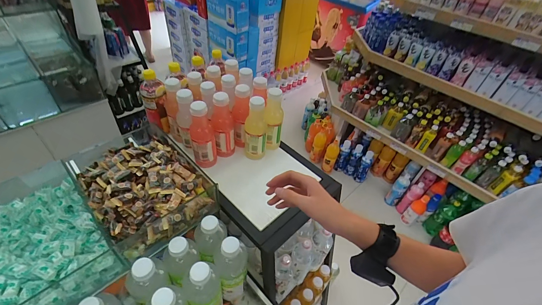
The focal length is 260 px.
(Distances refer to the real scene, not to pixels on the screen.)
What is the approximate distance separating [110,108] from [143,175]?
1.431m

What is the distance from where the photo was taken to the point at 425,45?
4.598 feet

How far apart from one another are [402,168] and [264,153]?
4.573 feet

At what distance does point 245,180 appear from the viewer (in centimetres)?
73.6

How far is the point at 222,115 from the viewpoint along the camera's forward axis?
2.328 feet

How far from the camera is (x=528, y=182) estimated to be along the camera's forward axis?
4.310ft

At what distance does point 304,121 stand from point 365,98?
75.5 centimetres

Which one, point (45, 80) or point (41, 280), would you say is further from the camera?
point (45, 80)

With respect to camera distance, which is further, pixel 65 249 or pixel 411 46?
pixel 411 46

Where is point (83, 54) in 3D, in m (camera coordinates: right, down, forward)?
(-1.204, -0.632, 1.700)

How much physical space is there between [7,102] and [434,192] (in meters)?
2.849

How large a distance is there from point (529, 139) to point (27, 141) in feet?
9.124

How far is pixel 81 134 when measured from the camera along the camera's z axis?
5.567 feet

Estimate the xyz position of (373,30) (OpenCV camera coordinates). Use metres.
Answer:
(0.601, -0.715, 1.553)

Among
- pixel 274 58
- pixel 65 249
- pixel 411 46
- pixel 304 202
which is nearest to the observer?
pixel 304 202

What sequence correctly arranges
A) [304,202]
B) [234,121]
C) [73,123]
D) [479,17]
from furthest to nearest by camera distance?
[73,123], [479,17], [234,121], [304,202]

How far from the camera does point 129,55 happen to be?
191.8cm

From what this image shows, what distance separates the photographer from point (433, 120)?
4.962 ft

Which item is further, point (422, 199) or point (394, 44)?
point (422, 199)

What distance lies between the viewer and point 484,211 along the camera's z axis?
14.15 inches

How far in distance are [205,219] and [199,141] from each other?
211 mm

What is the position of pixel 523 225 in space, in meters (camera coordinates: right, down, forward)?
(0.253, 0.073, 0.265)

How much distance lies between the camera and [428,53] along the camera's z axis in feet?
4.570
